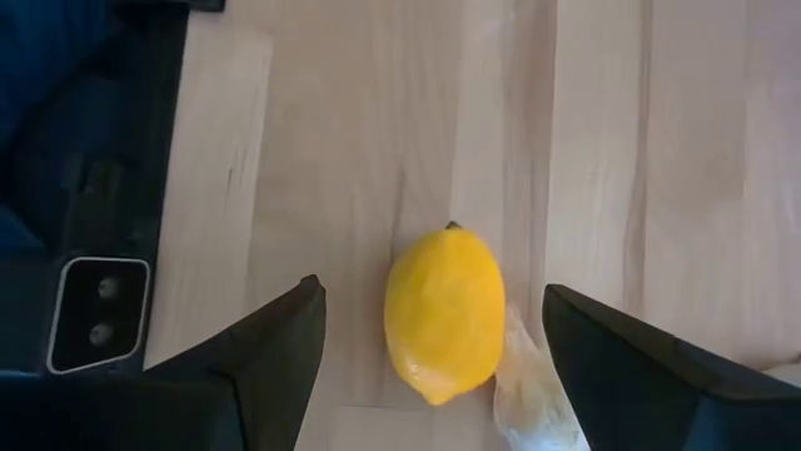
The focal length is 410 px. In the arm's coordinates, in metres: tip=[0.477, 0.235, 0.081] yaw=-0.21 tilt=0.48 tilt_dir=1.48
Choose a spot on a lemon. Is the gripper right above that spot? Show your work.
Lemon: at (446, 311)
Where the gripper would land: (439, 293)
Offset right in the picture ~ 0.002 m
Offset up in the picture ~ -0.007 m
Picture right, in the arm's axes = (cos(yaw), sin(yaw)) = (cos(-0.21), sin(-0.21)) = (0.978, -0.208)
Picture up, in the arm's axes = (-sin(yaw), cos(yaw)) = (0.208, 0.978)
Move = offset right * picture right + offset up * picture up = 0.002 * (0.978, -0.208) + (-0.007) * (0.208, 0.978) = (0.000, -0.007) m
New position = tip + move = (0.477, 0.235) + (0.000, -0.007) = (0.477, 0.228) m
Length of the move = sqrt(0.000**2 + (-0.007)**2) = 0.007 m
Lined up (within 0.02 m)? 0.007 < 0.02, so yes
